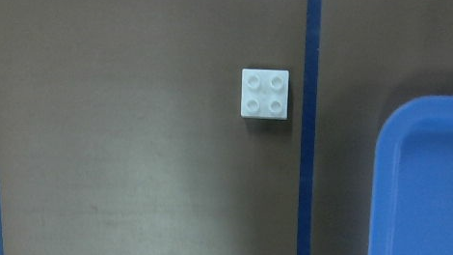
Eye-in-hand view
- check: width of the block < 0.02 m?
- no
